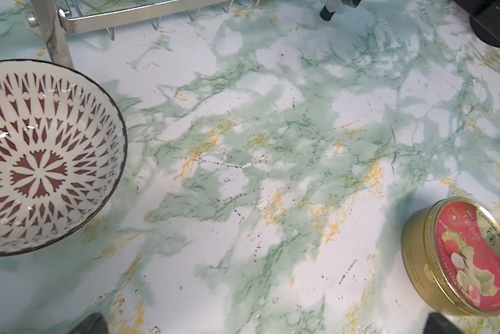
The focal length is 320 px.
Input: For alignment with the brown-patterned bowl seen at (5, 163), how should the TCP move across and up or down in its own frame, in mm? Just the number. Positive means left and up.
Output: (173, -20)
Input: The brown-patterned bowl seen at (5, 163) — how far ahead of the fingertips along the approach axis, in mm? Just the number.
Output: 129
